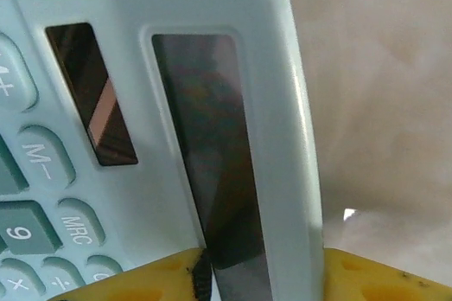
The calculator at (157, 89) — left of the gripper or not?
yes
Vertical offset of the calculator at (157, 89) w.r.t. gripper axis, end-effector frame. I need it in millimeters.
50 mm up
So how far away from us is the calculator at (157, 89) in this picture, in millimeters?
71 mm
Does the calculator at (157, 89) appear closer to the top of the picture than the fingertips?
yes
